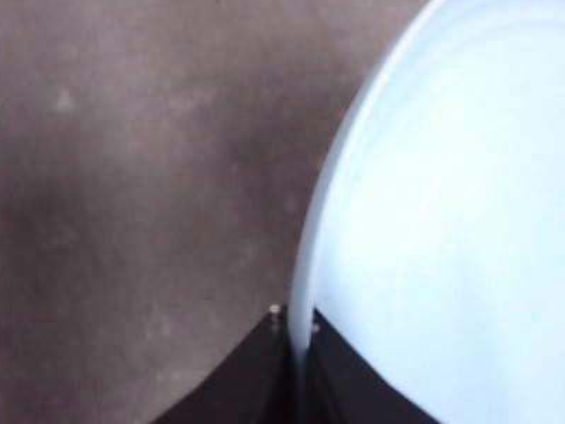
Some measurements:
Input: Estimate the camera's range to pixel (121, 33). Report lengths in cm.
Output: About 42.7 cm
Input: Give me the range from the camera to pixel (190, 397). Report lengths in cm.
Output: About 9.3 cm
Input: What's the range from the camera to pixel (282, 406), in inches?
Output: About 4.5 in
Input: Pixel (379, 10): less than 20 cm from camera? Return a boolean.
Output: False
